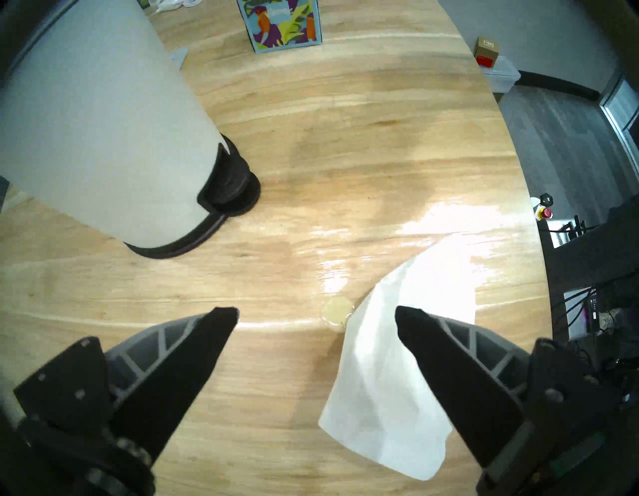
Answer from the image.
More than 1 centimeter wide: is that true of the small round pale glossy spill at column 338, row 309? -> yes
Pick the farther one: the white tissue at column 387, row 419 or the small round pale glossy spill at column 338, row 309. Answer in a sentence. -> Between the white tissue at column 387, row 419 and the small round pale glossy spill at column 338, row 309, the one lying at greater depth is the small round pale glossy spill.
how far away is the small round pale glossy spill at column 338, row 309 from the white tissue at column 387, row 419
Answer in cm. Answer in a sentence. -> The actual distance between the white tissue at column 387, row 419 and the small round pale glossy spill at column 338, row 309 is close to 9.9 centimeters.
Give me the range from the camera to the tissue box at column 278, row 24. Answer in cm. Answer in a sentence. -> The distance from the camera to the tissue box at column 278, row 24 is 31.8 centimeters.
